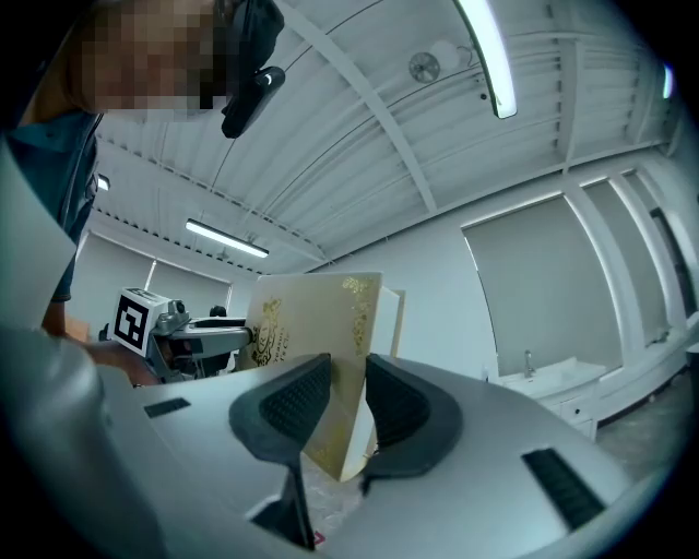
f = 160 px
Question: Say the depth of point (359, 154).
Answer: 53.9 in.

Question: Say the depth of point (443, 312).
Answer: 62.1 in.

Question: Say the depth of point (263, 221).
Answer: 81.7 in.

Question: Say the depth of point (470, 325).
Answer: 53.9 in.

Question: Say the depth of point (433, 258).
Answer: 72.4 in.

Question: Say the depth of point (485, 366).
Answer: 45.4 in.

